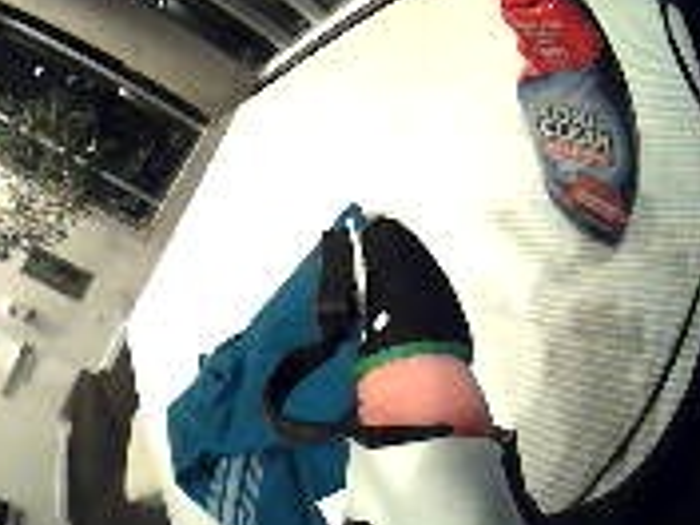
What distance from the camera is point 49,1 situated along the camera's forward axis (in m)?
0.988

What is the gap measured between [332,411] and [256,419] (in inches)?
3.96

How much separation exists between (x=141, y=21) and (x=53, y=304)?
294.0 cm

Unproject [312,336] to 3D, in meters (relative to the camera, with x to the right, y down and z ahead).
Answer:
(-0.035, 0.076, 0.327)

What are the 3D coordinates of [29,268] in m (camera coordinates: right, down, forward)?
(-2.883, 0.200, 1.810)

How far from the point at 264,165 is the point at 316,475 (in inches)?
23.76

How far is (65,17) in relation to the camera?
1.161m

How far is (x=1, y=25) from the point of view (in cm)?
108.7

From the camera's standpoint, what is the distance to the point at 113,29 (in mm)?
1448

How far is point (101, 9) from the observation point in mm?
1302

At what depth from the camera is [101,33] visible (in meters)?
1.415

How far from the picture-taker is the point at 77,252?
221.6cm

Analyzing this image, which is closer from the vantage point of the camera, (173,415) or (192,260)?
(173,415)

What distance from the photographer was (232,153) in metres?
0.865

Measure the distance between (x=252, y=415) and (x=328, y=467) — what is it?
97 millimetres

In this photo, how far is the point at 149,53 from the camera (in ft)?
5.686

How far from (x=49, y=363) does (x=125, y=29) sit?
351.6 cm

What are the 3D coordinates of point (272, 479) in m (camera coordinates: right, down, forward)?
(-0.052, 0.218, 0.277)

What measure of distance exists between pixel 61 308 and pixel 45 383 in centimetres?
97.6
